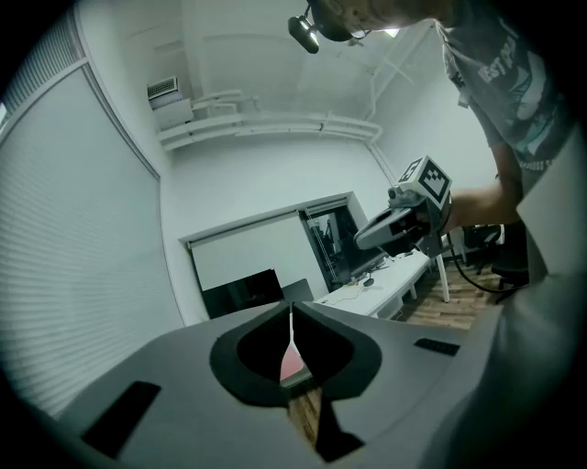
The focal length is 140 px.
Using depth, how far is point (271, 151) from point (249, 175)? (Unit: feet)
About 1.8 feet apart.

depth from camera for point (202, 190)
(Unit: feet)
Depth: 4.4 feet.

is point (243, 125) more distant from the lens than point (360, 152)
Nope

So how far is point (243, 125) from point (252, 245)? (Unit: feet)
roughly 4.9 feet

